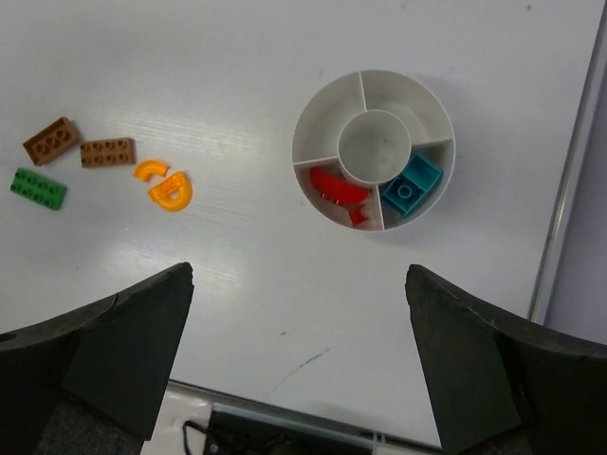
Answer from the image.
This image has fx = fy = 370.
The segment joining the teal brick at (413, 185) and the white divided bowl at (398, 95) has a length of 3.7 in.
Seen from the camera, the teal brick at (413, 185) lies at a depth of 14.2 in.
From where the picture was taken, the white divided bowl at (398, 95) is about 14.7 in away.
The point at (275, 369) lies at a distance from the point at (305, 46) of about 15.1 in.
